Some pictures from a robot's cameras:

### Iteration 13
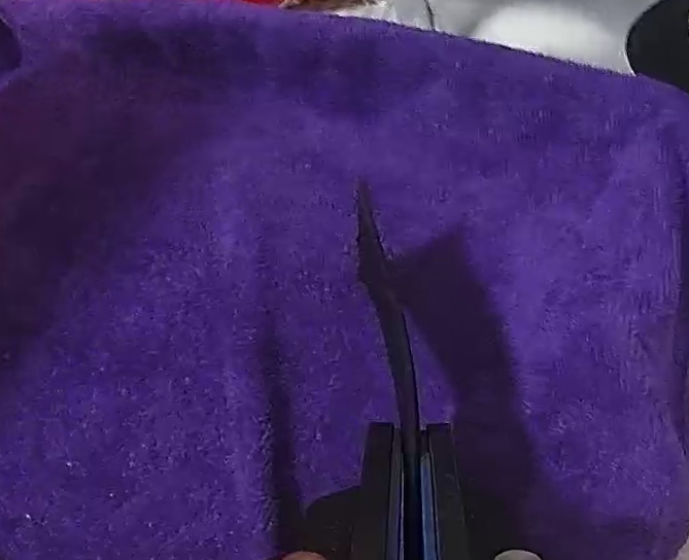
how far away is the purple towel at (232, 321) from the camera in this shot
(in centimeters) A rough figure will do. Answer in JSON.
{"answer_cm": 17}
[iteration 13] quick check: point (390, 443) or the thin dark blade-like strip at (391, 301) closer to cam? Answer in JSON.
{"answer": "point (390, 443)"}
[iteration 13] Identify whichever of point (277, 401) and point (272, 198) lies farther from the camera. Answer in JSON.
{"answer": "point (272, 198)"}

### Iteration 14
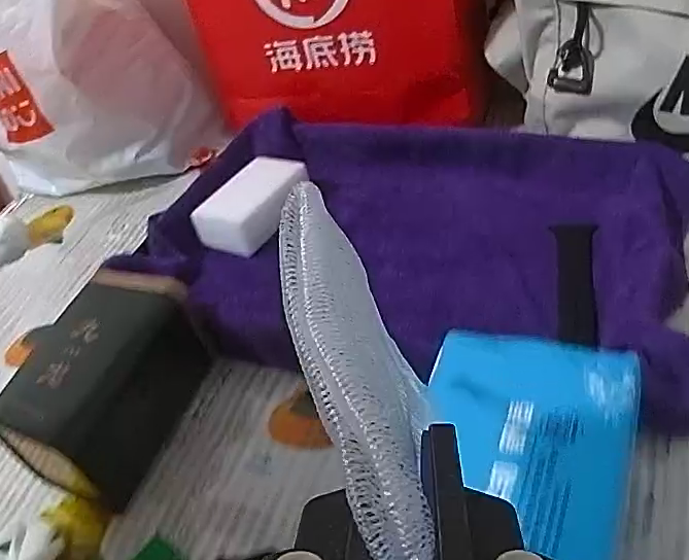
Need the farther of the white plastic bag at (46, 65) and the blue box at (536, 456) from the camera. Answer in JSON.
{"answer": "white plastic bag"}
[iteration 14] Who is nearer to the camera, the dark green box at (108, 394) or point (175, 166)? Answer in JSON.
{"answer": "dark green box at (108, 394)"}
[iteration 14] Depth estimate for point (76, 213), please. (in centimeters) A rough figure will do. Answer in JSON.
{"answer_cm": 57}
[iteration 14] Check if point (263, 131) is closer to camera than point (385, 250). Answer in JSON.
{"answer": false}
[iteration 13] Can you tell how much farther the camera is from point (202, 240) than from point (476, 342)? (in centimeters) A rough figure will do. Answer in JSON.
{"answer_cm": 3}
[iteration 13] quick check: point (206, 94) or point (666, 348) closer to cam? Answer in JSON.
{"answer": "point (666, 348)"}
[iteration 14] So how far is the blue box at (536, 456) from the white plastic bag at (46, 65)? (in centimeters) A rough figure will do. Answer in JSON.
{"answer_cm": 47}
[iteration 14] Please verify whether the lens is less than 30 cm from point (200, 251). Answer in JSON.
{"answer": false}
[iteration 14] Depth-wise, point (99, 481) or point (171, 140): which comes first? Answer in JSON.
{"answer": "point (99, 481)"}
